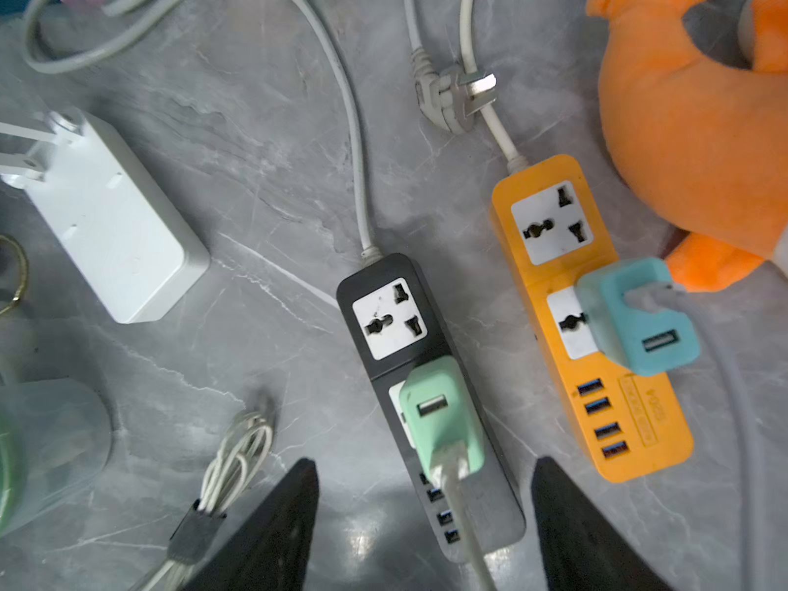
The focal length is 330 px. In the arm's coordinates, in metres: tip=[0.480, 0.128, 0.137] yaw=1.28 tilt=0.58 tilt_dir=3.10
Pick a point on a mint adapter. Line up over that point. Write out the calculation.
Mint adapter: at (441, 414)
Going straight down, the gripper lands at: (433, 430)
Gap right in the picture: about 0.003 m
Gap up in the picture: about 0.006 m
Picture right, in the arm's axes = (cos(yaw), sin(yaw)) = (cos(1.28), sin(1.28)) = (0.287, 0.958)
Picture up, in the arm's axes = (-sin(yaw), cos(yaw)) = (-0.958, 0.287)
Move = gap right * picture right + gap up * picture up = 0.003 * (0.287, 0.958) + 0.006 * (-0.958, 0.287) = (-0.005, 0.005) m
New position = tip + move = (0.480, 0.128) + (-0.005, 0.005) = (0.475, 0.133) m
Distance to move = sqrt((-0.005)^2 + 0.005^2) = 0.007 m
Already lined up (within 0.02 m)? 0.007 < 0.02, so yes
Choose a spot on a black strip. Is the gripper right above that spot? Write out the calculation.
Black strip: at (377, 266)
Going straight down, the gripper lands at: (433, 430)
Gap right in the picture: about -0.037 m
Gap up in the picture: about 0.070 m
Picture right, in the arm's axes = (cos(yaw), sin(yaw)) = (cos(1.28), sin(1.28)) = (0.287, 0.958)
Picture up, in the arm's axes = (-sin(yaw), cos(yaw)) = (-0.958, 0.287)
Move = gap right * picture right + gap up * picture up = -0.037 * (0.287, 0.958) + 0.070 * (-0.958, 0.287) = (-0.078, -0.015) m
New position = tip + move = (0.480, 0.128) + (-0.078, -0.015) = (0.402, 0.113) m
Distance to move = sqrt((-0.078)^2 + (-0.015)^2) = 0.079 m
Lined up (within 0.02 m)? 0.079 >= 0.02, so no
